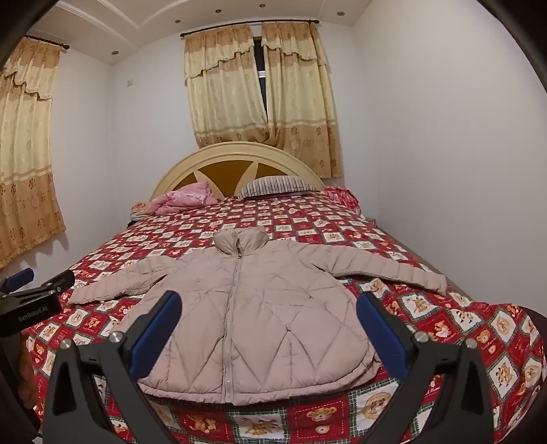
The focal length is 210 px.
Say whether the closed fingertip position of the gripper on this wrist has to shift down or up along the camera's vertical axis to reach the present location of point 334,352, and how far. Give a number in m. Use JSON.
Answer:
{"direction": "down", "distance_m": 0.141}

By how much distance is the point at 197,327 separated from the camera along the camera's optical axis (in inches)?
13.25

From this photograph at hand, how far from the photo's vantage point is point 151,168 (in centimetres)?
200.3

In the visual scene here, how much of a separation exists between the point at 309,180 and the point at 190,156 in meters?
1.228

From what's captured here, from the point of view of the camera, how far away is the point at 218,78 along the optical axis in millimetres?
1686

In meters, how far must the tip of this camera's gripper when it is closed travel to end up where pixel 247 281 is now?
0.389

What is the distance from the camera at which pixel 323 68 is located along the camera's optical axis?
5.279 feet

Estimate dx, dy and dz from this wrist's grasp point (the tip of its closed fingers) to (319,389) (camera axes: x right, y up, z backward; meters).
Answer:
(0.069, -0.179, -0.093)

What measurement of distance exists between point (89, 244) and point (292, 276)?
7.197 feet

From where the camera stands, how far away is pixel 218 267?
24.17 inches

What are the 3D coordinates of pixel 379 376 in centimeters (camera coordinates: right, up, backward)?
(17.4, -22.5, -23.7)

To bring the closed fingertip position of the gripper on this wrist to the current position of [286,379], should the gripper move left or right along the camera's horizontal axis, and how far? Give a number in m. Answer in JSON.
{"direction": "right", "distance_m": 0.025}

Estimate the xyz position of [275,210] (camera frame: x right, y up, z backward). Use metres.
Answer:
(0.049, 0.139, -1.328)

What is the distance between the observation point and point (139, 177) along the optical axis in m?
2.023

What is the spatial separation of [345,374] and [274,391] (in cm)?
10.3

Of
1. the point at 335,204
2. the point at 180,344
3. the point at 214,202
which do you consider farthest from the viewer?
the point at 214,202

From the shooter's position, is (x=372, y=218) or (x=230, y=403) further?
(x=372, y=218)

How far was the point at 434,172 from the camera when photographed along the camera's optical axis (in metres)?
1.128

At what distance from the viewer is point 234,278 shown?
53.3cm

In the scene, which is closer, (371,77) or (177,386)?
(177,386)

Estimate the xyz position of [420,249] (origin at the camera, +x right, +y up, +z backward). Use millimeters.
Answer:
(1315, -145, -1462)

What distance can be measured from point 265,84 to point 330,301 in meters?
2.098

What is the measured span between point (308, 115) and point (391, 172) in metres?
0.996

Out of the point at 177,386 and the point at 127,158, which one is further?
the point at 127,158

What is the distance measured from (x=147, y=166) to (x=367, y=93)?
2547 mm

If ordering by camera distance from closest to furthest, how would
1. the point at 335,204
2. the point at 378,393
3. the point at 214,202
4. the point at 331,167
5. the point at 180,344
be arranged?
the point at 378,393 → the point at 180,344 → the point at 335,204 → the point at 214,202 → the point at 331,167

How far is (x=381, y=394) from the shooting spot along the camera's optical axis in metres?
0.206
